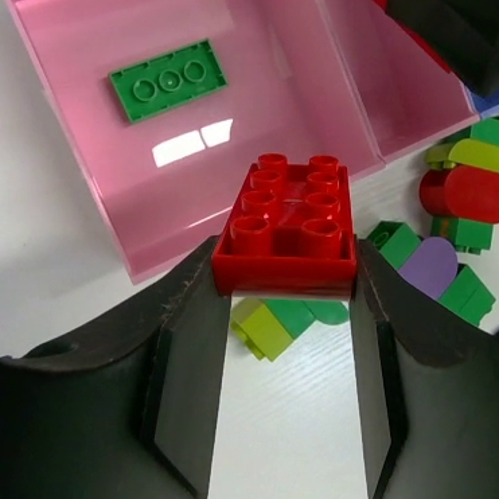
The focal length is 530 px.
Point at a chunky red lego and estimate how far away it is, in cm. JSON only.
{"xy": [284, 225], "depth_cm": 13.4}
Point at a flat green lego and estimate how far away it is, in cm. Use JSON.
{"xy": [167, 81], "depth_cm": 32.0}
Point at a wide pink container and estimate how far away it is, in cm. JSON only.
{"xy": [80, 20], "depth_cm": 30.7}
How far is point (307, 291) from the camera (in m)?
0.12
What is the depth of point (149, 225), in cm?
31.9
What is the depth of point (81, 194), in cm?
30.7
